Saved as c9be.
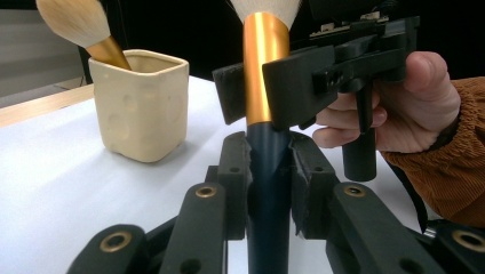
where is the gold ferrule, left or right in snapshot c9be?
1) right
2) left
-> 2)
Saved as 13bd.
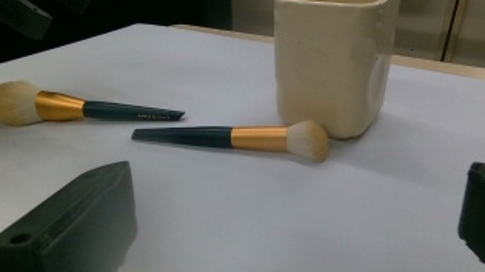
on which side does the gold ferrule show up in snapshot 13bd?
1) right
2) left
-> 2)
